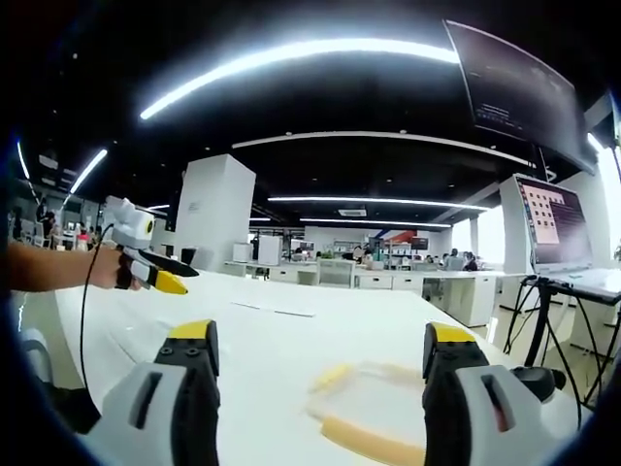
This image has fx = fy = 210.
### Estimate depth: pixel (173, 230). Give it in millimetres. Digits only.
3332

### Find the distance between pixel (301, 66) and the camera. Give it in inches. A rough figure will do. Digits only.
64

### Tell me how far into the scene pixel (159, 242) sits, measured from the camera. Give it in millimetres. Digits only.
3450

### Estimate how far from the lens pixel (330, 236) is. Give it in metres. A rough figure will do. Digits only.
5.30

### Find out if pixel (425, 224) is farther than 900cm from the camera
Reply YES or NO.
NO

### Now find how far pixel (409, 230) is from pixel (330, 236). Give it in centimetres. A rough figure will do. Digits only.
215

